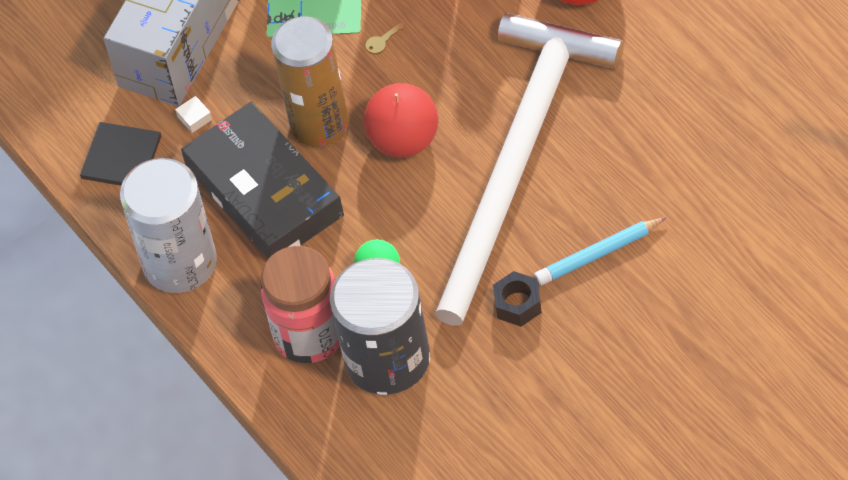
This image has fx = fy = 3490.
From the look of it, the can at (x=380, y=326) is 2.87 meters from the camera.
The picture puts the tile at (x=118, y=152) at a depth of 3.11 meters.
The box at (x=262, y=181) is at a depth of 3.05 meters.
